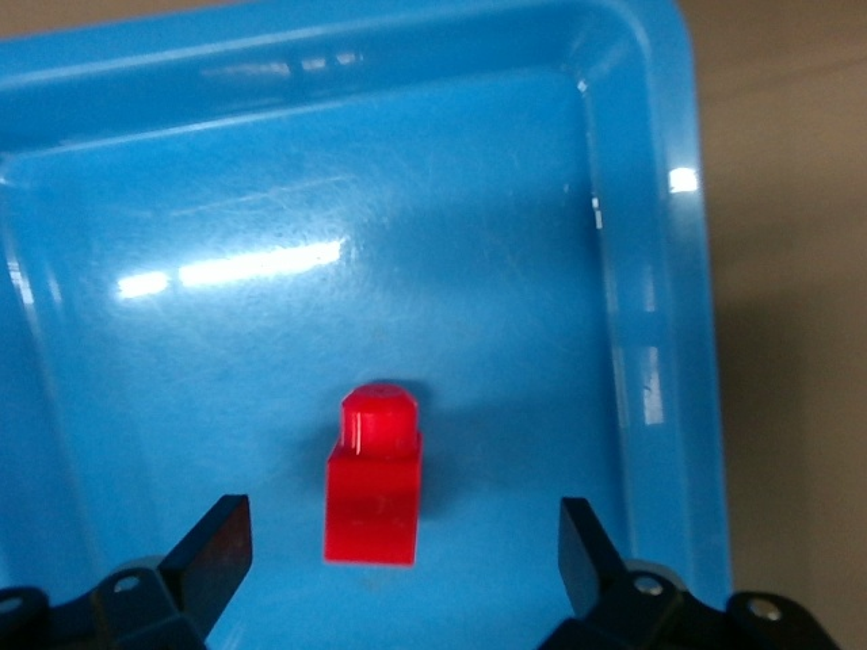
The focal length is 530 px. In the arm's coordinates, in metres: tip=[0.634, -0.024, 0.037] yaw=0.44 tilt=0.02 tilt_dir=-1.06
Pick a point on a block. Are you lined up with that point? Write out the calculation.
Block: pixel (374, 475)
Spot straight below the gripper: (406, 514)
Gap right in the picture ≈ -0.010 m
Gap up in the picture ≈ 0.014 m
Picture right, in the arm's axes = (cos(yaw), sin(yaw)) = (cos(0.44), sin(0.44)) = (0.905, 0.426)
Picture up, in the arm's axes = (-sin(yaw), cos(yaw)) = (-0.426, 0.905)
Move = gap right × picture right + gap up × picture up = -0.010 × (0.905, 0.426) + 0.014 × (-0.426, 0.905) = (-0.015, 0.008) m
Goal = tip + move = (0.634, -0.024) + (-0.015, 0.008) = (0.619, -0.016) m
Distance to move = √((-0.015)² + 0.008²) = 0.017 m
Lined up (within 0.02 m)? 0.017 < 0.02, so yes
